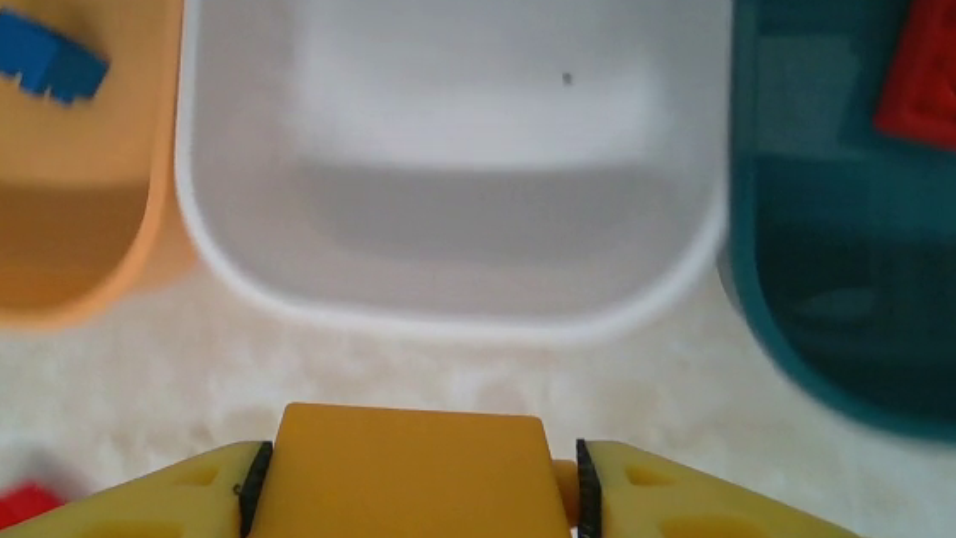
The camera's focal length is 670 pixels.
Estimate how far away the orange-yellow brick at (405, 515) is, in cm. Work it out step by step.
Actual size ≈ 3.8 cm
Edge pixels: (258, 515), (570, 515)
Apparent size = 570 - 258 = 312 px
Depth = focal length * actual size / apparent size = 670 * 3.8 / 312 = 8.2 cm
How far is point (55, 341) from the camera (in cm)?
28.7
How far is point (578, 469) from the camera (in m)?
0.09
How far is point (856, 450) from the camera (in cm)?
22.4
